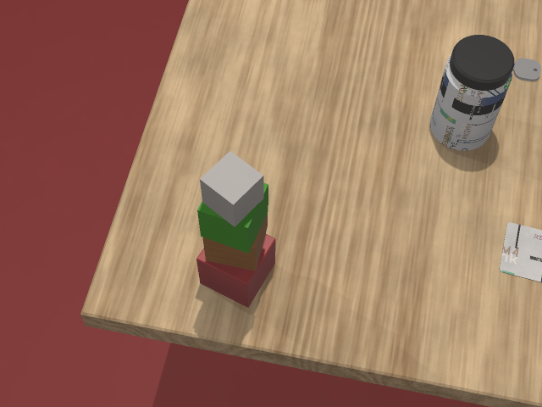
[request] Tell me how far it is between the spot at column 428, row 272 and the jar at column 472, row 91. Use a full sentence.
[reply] A straight line from the spot at column 428, row 272 to the jar at column 472, row 91 would be 16.8 centimetres long.
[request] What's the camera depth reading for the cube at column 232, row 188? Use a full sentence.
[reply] The distance from the camera to the cube at column 232, row 188 is 62.2 centimetres.
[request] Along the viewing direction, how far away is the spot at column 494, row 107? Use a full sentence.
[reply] The range from the camera to the spot at column 494, row 107 is 78.3 centimetres.
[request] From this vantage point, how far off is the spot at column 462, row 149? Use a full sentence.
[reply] From the viewpoint of this photo, the spot at column 462, row 149 is 83.6 centimetres away.
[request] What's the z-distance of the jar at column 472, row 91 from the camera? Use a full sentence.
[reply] Looking through the camera, the jar at column 472, row 91 is about 76.4 centimetres away.
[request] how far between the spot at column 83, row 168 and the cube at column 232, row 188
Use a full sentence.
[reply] The real-world distance between the spot at column 83, row 168 and the cube at column 232, row 188 is approximately 112.1 centimetres.
